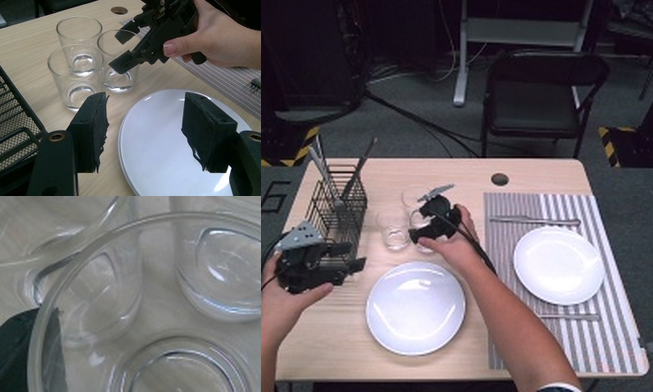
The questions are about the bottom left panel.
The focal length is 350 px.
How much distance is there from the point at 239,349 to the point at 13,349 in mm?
116

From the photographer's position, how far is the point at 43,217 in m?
0.206

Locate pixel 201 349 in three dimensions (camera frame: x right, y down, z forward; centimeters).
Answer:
(3.4, 2.6, 16.1)

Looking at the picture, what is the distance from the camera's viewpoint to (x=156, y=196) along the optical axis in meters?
0.206

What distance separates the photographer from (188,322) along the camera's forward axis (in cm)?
16.7

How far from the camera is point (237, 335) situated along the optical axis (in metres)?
0.161

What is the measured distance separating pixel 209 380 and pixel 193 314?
33 millimetres

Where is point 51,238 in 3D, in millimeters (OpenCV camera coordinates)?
(-44, -31, 199)

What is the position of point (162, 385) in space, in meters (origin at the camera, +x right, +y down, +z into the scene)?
(0.015, 0.041, 0.155)

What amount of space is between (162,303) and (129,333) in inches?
0.90

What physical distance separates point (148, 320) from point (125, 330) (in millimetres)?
13

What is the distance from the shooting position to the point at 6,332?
0.076 m

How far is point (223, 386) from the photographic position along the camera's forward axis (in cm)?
15.2

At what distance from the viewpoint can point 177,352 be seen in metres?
0.161

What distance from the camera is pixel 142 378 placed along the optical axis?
158mm

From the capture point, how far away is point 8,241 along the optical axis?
0.201 m
